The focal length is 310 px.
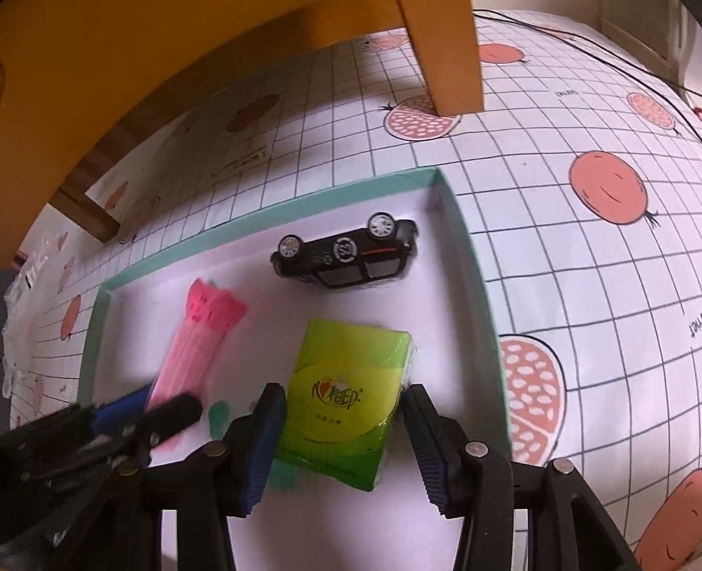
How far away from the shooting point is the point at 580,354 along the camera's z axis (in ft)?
0.360

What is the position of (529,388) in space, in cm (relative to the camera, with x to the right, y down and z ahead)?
(7.8, 4.3, 11.0)

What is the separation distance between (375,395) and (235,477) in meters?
0.057

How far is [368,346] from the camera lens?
114mm

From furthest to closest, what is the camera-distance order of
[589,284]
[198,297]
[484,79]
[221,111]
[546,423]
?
1. [221,111]
2. [484,79]
3. [198,297]
4. [589,284]
5. [546,423]

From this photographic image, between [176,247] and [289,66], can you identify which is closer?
[176,247]

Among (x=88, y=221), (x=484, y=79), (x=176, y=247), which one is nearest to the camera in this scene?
(x=176, y=247)

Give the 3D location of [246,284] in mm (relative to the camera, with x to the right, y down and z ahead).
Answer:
(-66, -1, 186)

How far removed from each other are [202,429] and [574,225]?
0.246 meters

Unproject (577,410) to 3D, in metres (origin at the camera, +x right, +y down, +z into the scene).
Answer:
(0.102, 0.052, 0.100)

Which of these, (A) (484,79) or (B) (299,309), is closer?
(B) (299,309)

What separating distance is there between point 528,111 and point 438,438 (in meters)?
0.245

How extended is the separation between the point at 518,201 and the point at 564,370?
0.098 metres

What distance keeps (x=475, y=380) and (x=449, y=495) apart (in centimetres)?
6.7

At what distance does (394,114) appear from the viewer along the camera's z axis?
0.734 feet

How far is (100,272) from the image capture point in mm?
290

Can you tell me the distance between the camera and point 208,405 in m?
0.156

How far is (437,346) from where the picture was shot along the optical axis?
5.24 inches

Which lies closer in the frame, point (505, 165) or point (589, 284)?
point (589, 284)

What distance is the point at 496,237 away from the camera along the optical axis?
15.0cm

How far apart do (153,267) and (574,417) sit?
11.14 inches

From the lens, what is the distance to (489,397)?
0.346ft

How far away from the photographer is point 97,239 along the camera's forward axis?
0.340 metres
